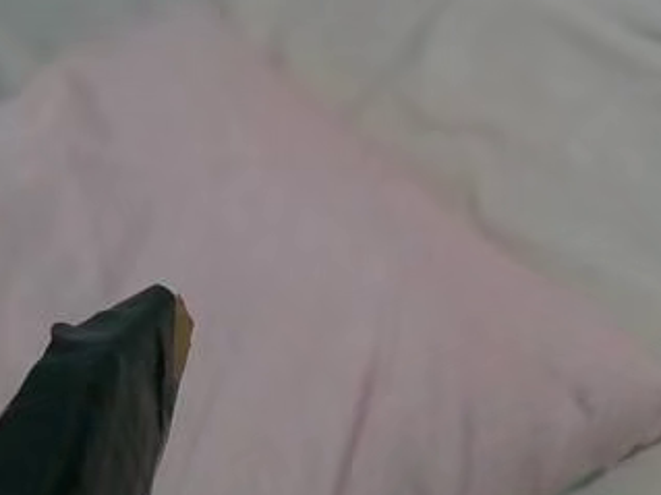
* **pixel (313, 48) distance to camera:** 58.7 centimetres
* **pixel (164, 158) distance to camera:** 36.0 centimetres
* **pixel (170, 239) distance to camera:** 32.9 centimetres
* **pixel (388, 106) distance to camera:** 53.4 centimetres
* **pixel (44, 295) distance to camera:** 31.2 centimetres
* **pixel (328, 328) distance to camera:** 31.1 centimetres
